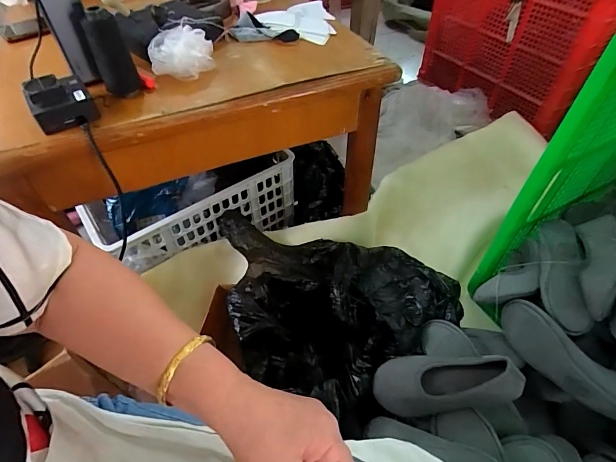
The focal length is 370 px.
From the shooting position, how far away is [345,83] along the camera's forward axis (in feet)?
1.84

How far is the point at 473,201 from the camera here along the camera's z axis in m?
1.18

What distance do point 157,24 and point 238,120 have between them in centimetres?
21.8

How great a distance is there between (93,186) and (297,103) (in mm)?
331

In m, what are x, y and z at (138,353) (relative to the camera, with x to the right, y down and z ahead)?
(-0.133, 0.096, 0.292)

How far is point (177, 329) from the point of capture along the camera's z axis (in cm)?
29.7

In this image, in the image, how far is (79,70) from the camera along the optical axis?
0.53 m

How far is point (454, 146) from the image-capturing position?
1245mm

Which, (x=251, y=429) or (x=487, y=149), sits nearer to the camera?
(x=251, y=429)

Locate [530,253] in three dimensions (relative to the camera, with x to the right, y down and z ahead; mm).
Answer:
(469, 46, 789)

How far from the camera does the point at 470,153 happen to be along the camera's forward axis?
48.53 inches

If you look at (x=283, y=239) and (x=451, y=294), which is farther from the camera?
(x=283, y=239)

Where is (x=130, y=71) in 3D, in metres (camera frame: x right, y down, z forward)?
(-0.249, -0.225, 0.509)

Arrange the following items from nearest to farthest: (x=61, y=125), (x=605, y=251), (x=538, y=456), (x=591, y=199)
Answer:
(x=61, y=125) < (x=538, y=456) < (x=605, y=251) < (x=591, y=199)

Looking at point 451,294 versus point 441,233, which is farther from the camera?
point 441,233

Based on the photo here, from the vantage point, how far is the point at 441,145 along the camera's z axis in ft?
4.10

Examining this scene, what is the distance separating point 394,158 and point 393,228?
35.2cm

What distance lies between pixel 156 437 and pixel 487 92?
1.62 meters

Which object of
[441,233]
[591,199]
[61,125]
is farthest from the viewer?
[441,233]

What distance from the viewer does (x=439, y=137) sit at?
135.7 centimetres

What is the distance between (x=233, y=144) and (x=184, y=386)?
1.288 feet

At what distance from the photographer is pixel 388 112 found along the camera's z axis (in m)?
1.31

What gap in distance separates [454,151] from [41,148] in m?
1.15
